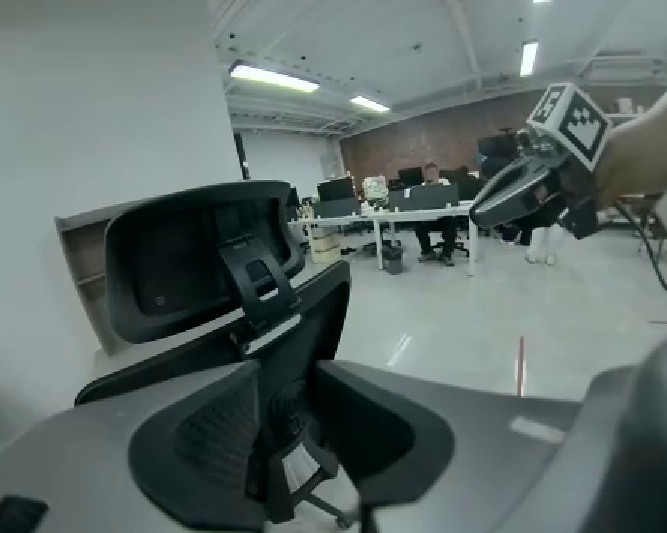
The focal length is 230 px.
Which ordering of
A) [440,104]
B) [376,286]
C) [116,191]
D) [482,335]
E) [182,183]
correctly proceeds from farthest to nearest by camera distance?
1. [440,104]
2. [376,286]
3. [482,335]
4. [182,183]
5. [116,191]

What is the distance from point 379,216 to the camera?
293.6cm

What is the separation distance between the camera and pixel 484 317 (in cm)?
180.4

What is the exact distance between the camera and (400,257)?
2911 mm

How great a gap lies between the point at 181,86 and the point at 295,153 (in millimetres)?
4541

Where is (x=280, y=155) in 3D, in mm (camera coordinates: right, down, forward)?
(-1148, -2566, 4759)

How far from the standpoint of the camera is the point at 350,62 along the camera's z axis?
8.823ft

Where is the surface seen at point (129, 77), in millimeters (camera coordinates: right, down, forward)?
(-977, -979, 632)

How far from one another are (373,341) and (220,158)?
1675mm

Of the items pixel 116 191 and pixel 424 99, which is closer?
pixel 116 191

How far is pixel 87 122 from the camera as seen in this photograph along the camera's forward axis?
0.535 meters

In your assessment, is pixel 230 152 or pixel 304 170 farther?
pixel 304 170

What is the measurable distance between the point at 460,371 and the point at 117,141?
2.301m

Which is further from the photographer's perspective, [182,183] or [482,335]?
[482,335]

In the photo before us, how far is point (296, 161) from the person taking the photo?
510.0cm

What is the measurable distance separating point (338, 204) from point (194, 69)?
2581 millimetres

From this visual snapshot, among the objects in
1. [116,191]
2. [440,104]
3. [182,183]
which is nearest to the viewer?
[116,191]

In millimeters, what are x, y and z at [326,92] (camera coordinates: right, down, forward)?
(12, -2977, 3324)

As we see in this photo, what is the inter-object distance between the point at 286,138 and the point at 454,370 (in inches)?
210.83

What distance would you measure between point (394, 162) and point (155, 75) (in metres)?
5.642

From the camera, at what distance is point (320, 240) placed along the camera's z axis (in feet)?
12.944

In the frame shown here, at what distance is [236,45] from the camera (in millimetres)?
1731

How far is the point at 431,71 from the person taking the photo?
10.509 feet
